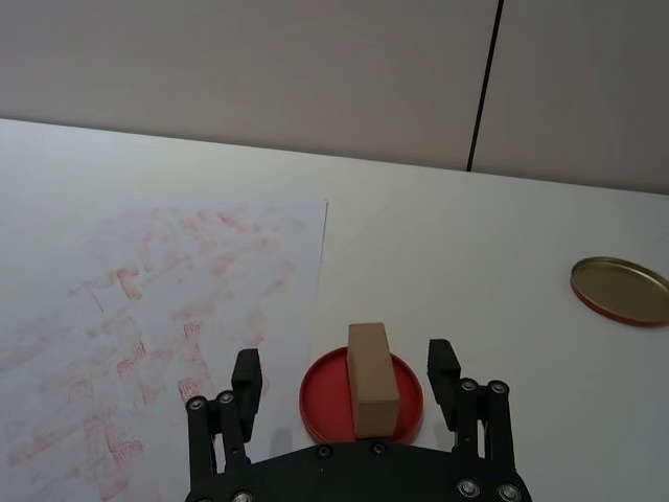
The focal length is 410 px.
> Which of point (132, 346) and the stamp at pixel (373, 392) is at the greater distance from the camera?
Point (132, 346).
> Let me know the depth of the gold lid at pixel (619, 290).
Approximately 280 mm.
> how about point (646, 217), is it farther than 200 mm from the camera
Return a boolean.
True
